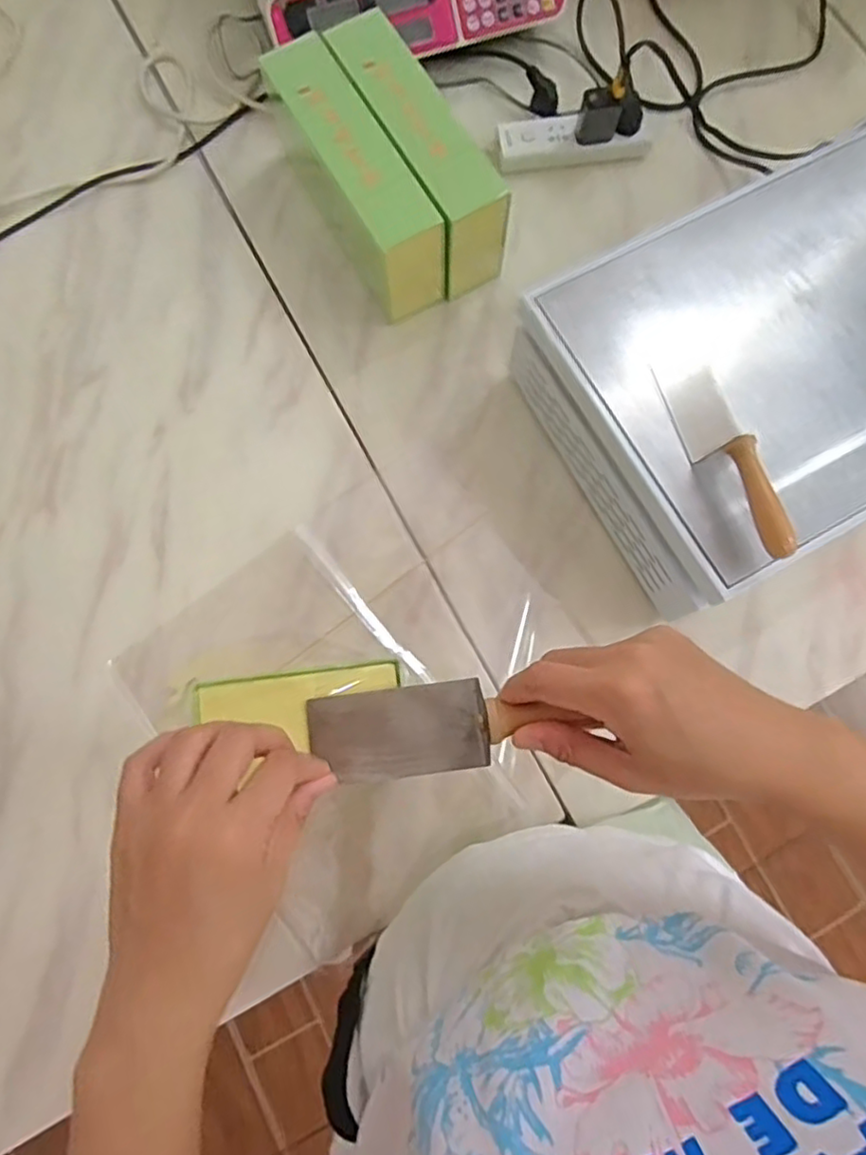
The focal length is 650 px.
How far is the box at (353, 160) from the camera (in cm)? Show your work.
Opposite edges: (279, 46), (434, 304)
Real size: about 31.9 cm
Size in pixels = sqrt((434 - 279)^2 + (304 - 46)^2) = 301 px
Depth = focal length * real size / size in pixels = 650 * 31.9 / 301 = 68.9 cm
